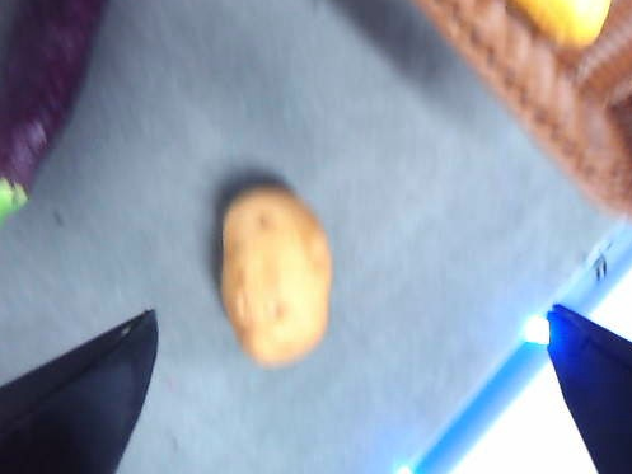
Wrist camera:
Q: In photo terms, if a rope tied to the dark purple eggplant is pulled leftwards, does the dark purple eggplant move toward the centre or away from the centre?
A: Away from the centre.
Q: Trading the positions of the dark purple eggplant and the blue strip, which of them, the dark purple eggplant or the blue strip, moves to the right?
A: The dark purple eggplant.
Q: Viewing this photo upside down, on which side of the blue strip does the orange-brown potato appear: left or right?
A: Right.
